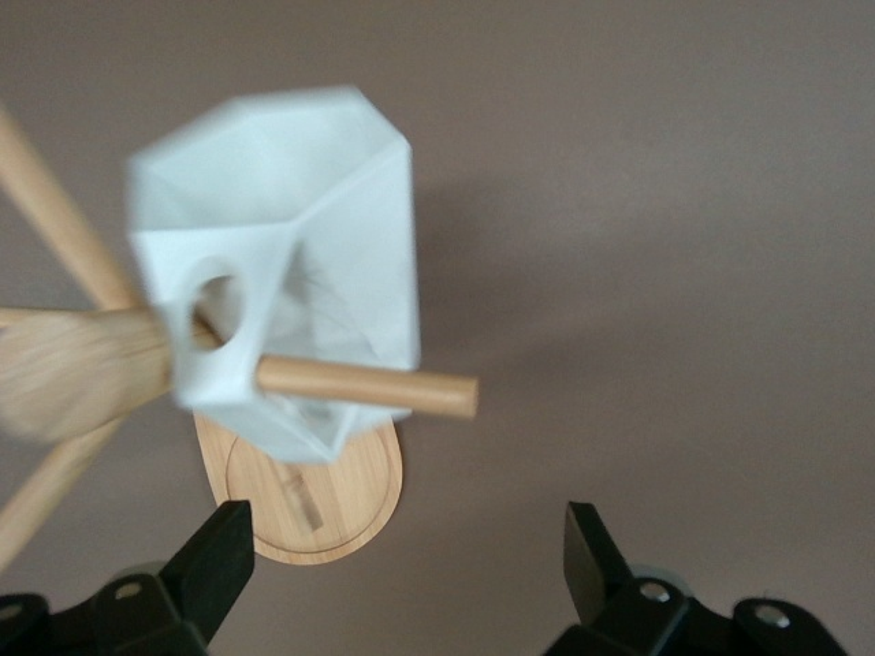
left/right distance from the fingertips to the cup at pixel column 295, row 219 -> Left by 3.1 centimeters
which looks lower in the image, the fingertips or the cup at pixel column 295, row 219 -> The fingertips
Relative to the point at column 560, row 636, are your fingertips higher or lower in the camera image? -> Higher
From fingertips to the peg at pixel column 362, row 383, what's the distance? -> About 6.2 centimeters
